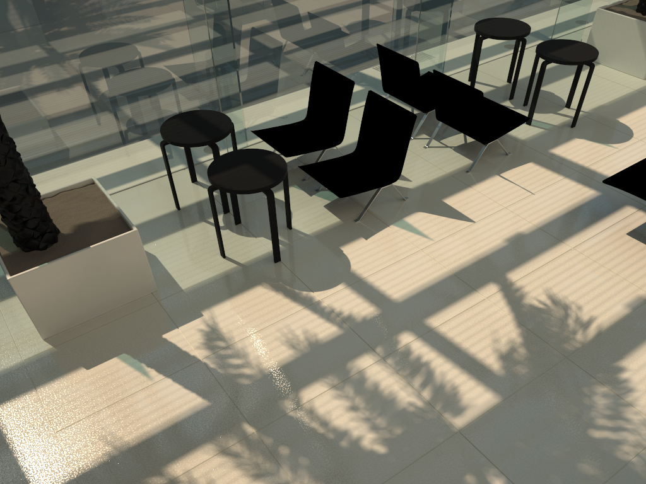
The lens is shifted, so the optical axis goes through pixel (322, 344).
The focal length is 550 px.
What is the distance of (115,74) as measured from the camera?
5171 mm

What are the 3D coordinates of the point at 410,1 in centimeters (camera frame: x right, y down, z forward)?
(105, -411, 659)

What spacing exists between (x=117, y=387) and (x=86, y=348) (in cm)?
53

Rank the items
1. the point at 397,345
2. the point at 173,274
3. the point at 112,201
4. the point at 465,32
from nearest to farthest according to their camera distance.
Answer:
the point at 397,345 → the point at 112,201 → the point at 173,274 → the point at 465,32

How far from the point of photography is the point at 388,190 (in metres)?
5.79

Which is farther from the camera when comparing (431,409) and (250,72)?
(250,72)

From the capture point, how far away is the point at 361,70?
22.3 feet

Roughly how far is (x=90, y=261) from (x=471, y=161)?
420 centimetres

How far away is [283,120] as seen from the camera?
258 inches

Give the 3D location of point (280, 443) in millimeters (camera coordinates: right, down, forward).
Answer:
(-289, 678, 3737)

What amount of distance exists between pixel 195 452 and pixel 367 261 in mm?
2346

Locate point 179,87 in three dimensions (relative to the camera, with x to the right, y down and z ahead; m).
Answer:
(-1.46, -2.61, 5.60)

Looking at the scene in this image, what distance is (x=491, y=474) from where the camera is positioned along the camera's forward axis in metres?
3.54

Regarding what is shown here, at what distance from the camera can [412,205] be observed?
5.60 meters

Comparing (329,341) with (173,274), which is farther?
(173,274)

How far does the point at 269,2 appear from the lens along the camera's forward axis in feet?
18.4

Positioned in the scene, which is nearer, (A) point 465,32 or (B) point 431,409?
(B) point 431,409

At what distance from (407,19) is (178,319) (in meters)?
4.89

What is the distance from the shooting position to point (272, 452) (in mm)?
3690

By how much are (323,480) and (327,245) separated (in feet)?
8.03

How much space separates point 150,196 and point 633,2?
7.29 metres

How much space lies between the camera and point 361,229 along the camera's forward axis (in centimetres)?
535

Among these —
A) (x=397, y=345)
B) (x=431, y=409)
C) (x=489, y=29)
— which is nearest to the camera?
(x=431, y=409)
